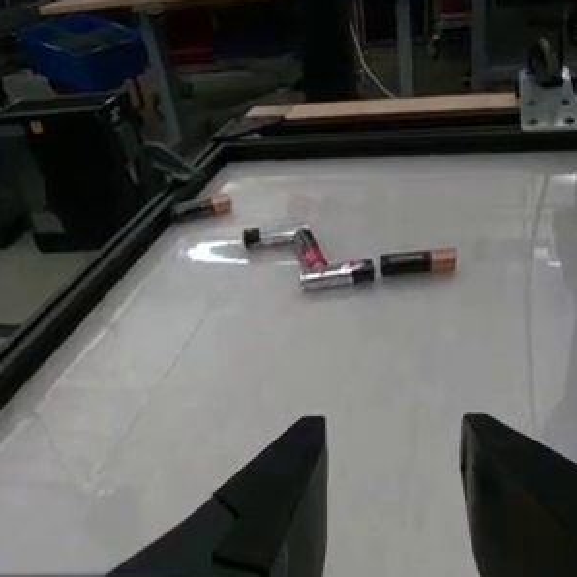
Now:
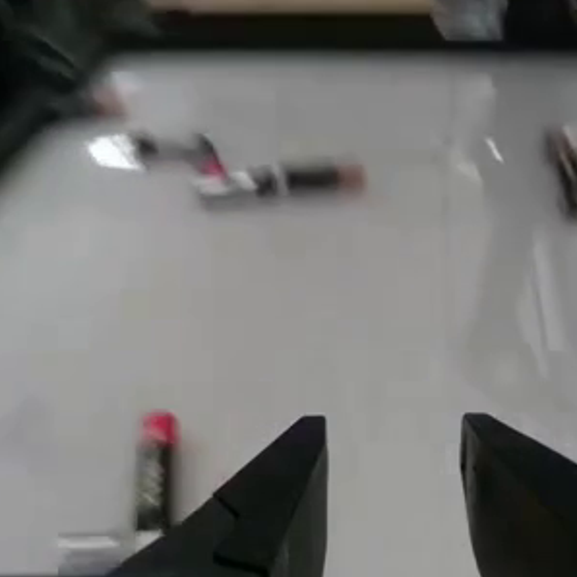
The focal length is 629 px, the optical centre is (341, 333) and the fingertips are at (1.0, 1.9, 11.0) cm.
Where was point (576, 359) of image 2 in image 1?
out of view
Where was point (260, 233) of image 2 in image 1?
[355, 316]
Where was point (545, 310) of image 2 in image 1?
out of view
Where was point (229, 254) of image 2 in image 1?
[327, 334]
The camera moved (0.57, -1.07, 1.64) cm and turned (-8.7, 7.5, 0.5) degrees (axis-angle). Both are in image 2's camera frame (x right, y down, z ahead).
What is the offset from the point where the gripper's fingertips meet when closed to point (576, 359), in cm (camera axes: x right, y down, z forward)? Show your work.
In image 1: out of view, so can't triangulate
Estimated depth ≈ 27.8 cm
Right of the camera = (x − centre x) × depth / focal length = (576 − 341) × 27.8 / 629 = 10.4 cm
Down from the camera = (y − centre y) × depth / focal length = (359 − 333) × 27.8 / 629 = 1.1 cm
From the fingertips = (right, down, depth) − fingertips = (10.4, 1.1, 27.8) − (1.0, 1.9, 11.0) = (9.4, -0.8, 16.8) cm
Between the fingers? no
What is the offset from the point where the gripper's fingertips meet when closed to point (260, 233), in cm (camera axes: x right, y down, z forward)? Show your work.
In image 1: (355, 316)
Lens distortion: small, but the parallax is too slight for a reliable depth
Estimated depth ≈ 35.5 cm
Right of the camera = (x − centre x) × depth / focal length = (260 − 341) × 35.5 / 629 = -4.6 cm
Down from the camera = (y − centre y) × depth / focal length = (233 − 333) × 35.5 / 629 = -5.6 cm
From the fingertips = (right, down, depth) − fingertips = (-4.6, -5.6, 35.5) − (1.0, 1.9, 11.0) = (-5.6, -7.5, 24.5) cm
Between the fingers? no
